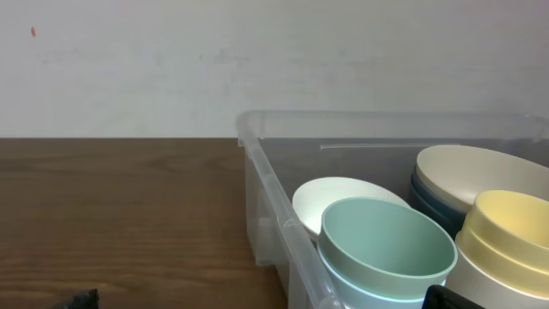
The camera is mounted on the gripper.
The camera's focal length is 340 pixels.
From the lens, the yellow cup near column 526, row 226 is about 25 cm away.
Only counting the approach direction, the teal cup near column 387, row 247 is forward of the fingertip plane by 12 cm.
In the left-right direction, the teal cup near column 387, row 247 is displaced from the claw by 9 cm to the right.
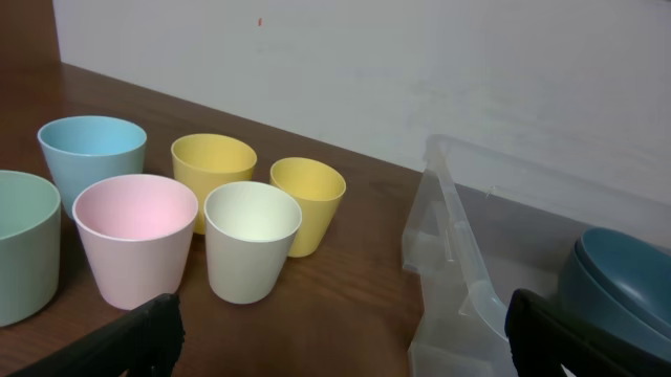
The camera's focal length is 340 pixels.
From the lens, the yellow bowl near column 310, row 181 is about 37 cm away.
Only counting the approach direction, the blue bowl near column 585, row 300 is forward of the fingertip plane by 18 cm.
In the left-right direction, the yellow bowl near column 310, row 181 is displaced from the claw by 3 cm to the left.
